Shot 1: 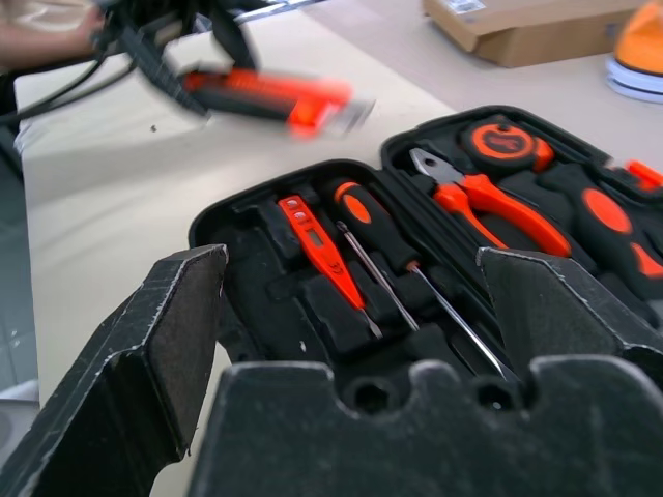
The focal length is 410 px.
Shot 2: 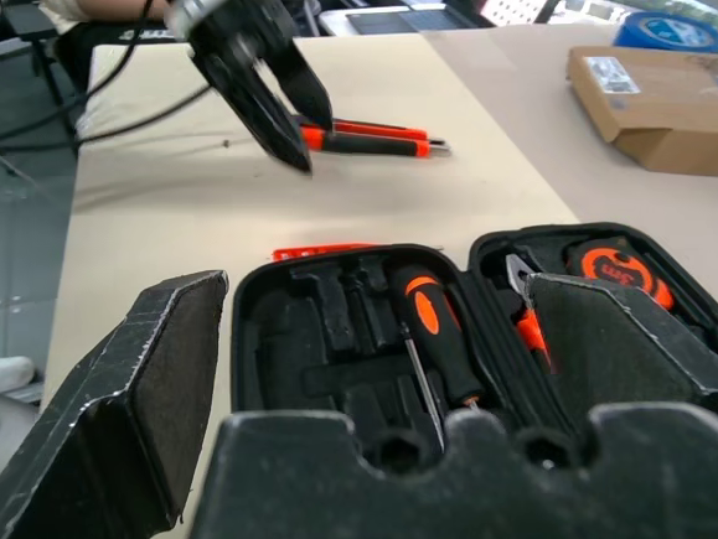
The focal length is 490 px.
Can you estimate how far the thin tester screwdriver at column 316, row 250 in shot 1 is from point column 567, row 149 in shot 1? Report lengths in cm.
~20.9 cm
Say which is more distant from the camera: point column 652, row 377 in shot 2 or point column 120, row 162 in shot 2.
point column 120, row 162 in shot 2
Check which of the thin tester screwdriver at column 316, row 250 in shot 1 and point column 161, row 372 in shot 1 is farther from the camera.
the thin tester screwdriver at column 316, row 250 in shot 1
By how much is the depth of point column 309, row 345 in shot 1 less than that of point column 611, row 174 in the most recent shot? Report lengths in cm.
20.8 cm
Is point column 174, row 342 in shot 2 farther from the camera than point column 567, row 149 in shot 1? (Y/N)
N
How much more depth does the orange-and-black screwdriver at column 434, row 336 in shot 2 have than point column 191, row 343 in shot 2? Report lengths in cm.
~19.9 cm
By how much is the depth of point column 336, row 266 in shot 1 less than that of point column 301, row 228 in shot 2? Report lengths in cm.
11.1 cm
